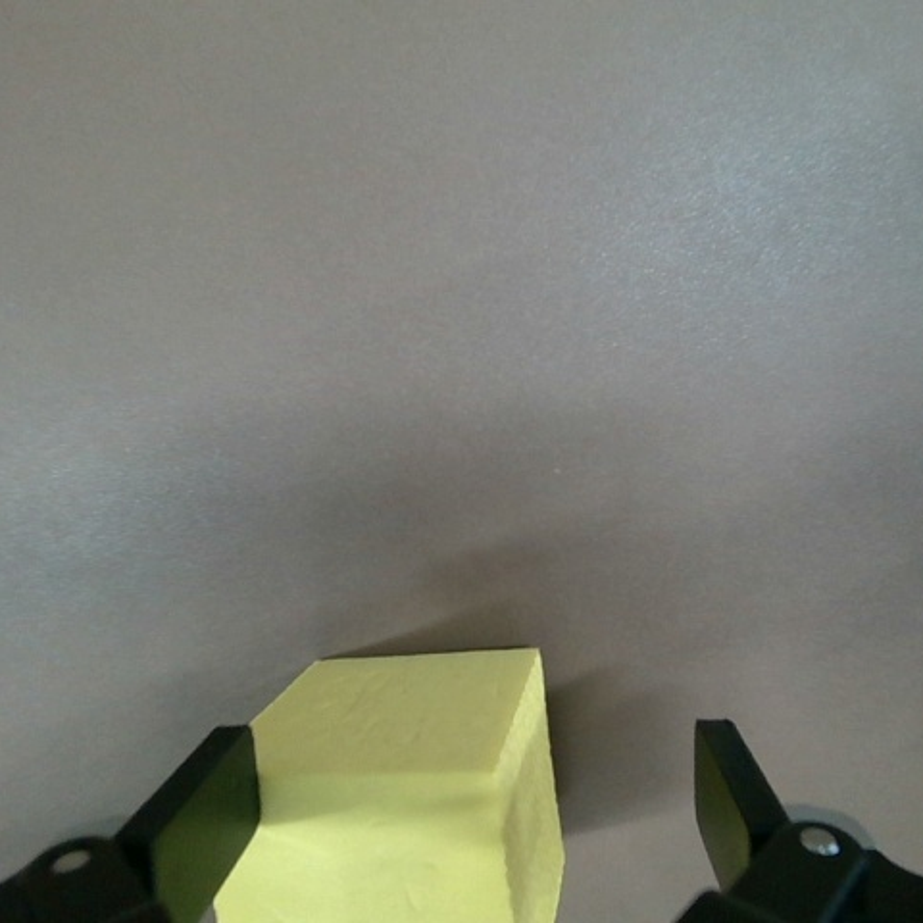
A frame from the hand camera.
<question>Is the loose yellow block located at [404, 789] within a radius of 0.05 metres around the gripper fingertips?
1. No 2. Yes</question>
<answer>2</answer>
